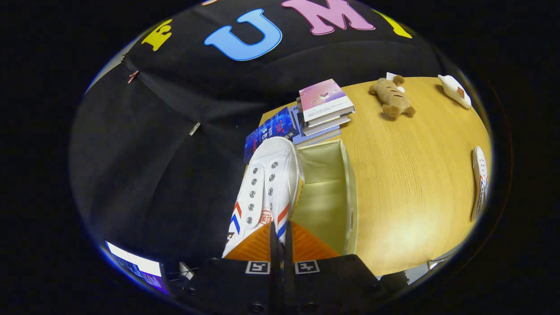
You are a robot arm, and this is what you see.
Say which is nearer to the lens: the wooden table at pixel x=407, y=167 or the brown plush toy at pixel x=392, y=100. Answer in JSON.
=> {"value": "wooden table"}
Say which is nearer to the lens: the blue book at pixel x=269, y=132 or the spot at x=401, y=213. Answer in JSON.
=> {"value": "spot at x=401, y=213"}
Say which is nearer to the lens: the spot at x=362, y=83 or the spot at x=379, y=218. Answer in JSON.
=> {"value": "spot at x=379, y=218"}
